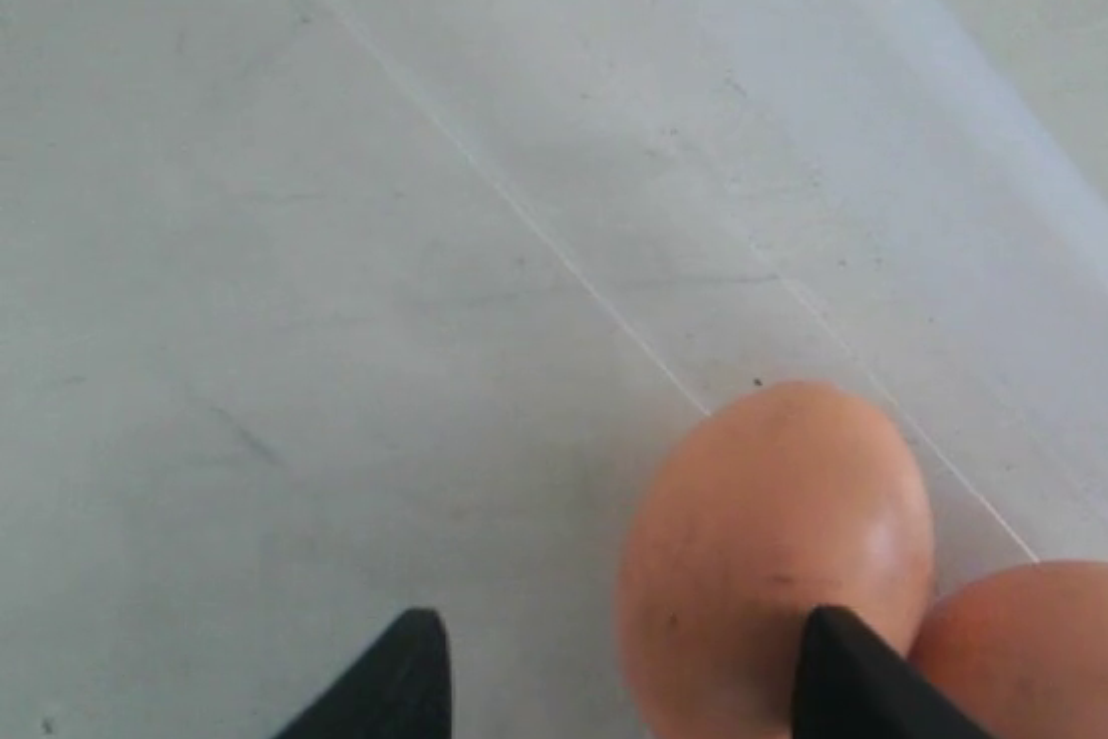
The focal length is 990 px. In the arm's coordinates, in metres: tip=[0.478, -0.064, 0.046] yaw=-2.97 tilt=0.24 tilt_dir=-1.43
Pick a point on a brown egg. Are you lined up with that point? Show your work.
Brown egg: at (787, 509)
Where the gripper would land: (632, 641)
Offset right in the image ≈ 0.020 m
Offset up in the image ≈ 0.019 m
Image right, in the arm's axes = (cos(yaw), sin(yaw)) = (cos(-2.97), sin(-2.97)) = (-0.985, -0.171)
Image up, in the arm's axes = (-sin(yaw), cos(yaw)) = (0.171, -0.985)
Move = offset right × image right + offset up × image up = 0.020 × (-0.985, -0.171) + 0.019 × (0.171, -0.985) = (-0.016, -0.022) m
New position = tip + move = (0.478, -0.064) + (-0.016, -0.022) = (0.462, -0.086) m
Distance to move = √((-0.016)² + (-0.022)²) = 0.027 m
Lined up (within 0.02 m)? 0.027 ≥ 0.02, so no
